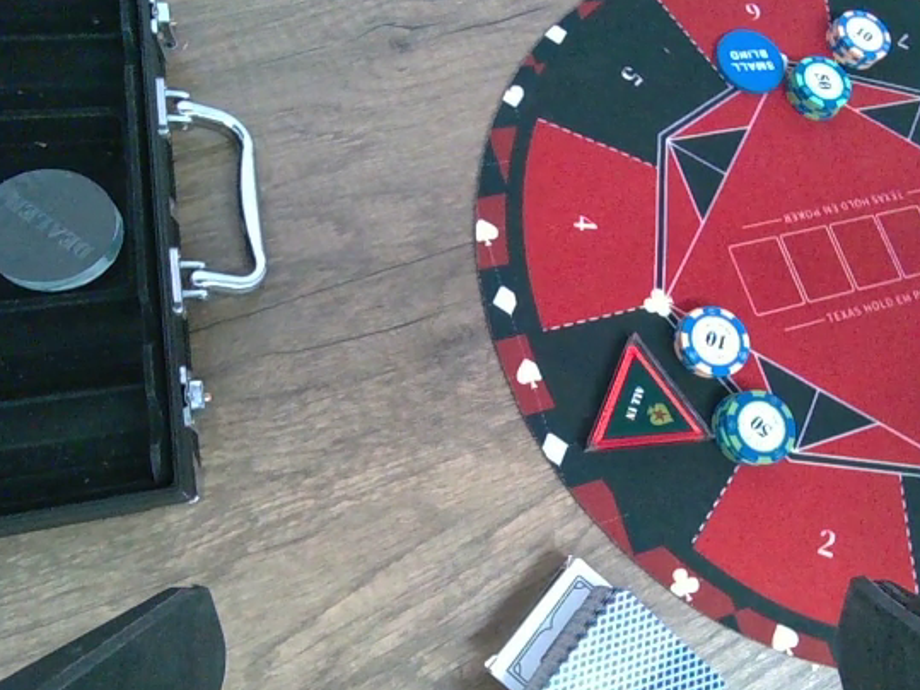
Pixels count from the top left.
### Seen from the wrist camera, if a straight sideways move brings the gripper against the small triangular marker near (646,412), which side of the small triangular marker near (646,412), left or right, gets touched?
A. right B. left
B. left

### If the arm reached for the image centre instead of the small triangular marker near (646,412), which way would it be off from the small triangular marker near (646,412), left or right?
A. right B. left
B. left

